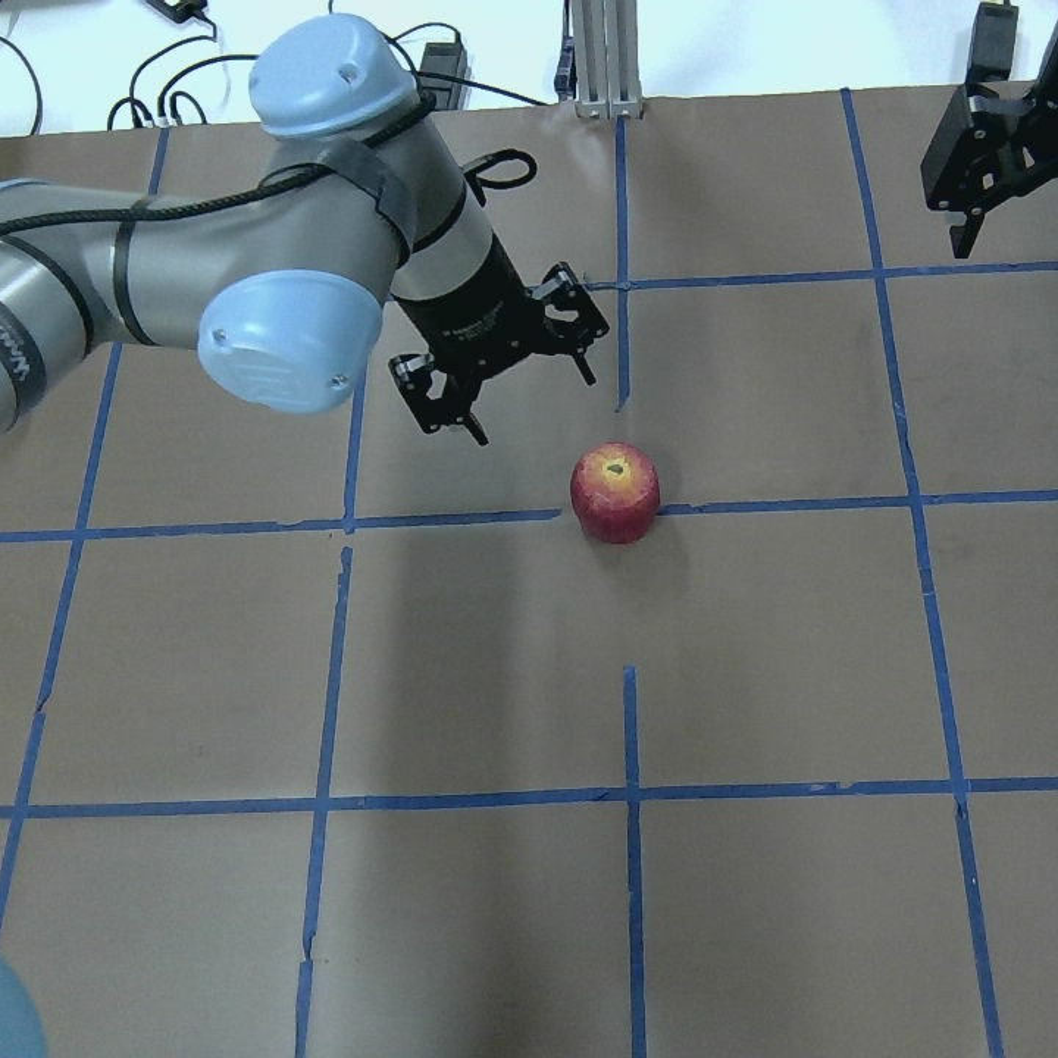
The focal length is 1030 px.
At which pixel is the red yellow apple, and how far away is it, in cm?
(614, 485), 83.1 cm
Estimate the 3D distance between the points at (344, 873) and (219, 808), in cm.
11.4
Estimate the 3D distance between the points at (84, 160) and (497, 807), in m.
0.825
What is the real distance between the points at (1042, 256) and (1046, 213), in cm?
5.2
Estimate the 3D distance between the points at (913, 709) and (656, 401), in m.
0.345
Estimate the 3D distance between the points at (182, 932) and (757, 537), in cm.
54.1
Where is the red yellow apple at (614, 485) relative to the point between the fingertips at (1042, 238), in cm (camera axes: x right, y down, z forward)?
-23.3, 12.5, 26.4
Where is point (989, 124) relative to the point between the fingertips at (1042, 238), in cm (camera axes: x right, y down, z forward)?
-6.4, -2.7, -9.2
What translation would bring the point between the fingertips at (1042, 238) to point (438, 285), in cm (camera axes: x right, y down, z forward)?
-33.9, 1.7, 3.8
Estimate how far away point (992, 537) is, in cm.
86.0
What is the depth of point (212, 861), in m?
0.779
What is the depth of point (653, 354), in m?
0.947
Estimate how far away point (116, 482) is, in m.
0.923
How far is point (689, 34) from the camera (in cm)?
122.4
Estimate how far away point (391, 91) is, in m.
0.508
